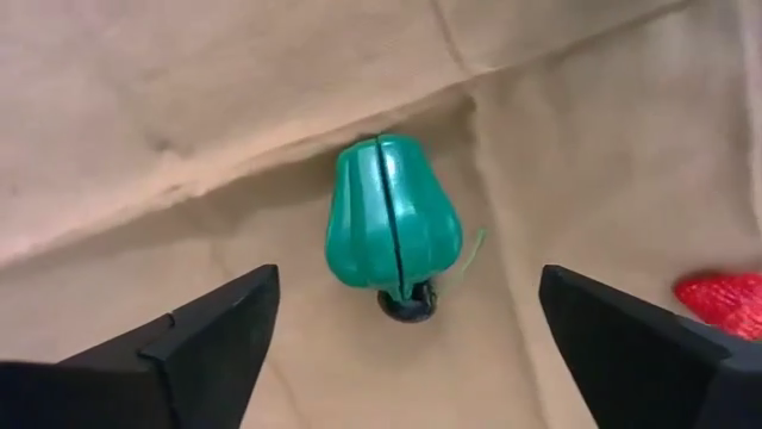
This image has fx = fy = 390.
claw tip to the strawberry distance: 15.3 cm
finger-to-dark green ribbed toy pepper gap: 2.3 cm
